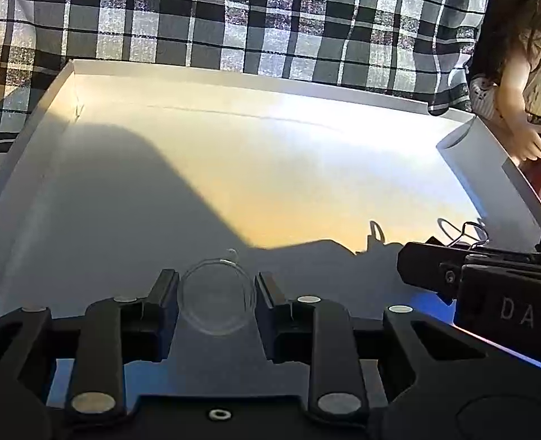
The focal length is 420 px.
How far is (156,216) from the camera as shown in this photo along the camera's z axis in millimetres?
202

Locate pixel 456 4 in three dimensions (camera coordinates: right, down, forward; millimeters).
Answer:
(157, -168, 285)

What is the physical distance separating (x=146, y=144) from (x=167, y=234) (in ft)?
0.220

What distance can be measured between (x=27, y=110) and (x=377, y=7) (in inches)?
10.31

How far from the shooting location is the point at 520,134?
29.6cm

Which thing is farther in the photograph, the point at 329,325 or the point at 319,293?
the point at 319,293

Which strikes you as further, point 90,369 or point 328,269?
point 328,269

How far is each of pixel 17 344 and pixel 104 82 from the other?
0.684ft

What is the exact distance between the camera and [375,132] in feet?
0.968

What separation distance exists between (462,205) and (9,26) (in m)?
0.326

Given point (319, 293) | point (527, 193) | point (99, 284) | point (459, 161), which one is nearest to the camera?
point (99, 284)

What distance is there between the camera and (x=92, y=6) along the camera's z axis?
227 millimetres

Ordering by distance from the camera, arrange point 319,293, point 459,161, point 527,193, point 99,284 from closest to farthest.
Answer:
point 99,284
point 319,293
point 527,193
point 459,161

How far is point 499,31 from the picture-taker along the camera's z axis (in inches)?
12.54

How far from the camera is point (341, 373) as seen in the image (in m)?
0.073

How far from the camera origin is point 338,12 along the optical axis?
275 millimetres

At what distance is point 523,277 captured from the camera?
0.316 ft

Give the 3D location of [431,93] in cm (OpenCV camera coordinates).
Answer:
(13.3, -9.9, 31.4)

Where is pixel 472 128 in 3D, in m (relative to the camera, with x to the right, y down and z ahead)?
(0.158, -0.067, 0.293)

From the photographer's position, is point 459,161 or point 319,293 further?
point 459,161

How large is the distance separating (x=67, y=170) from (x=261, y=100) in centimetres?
13.2

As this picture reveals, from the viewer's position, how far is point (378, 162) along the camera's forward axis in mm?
273

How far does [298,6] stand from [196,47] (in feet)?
0.257
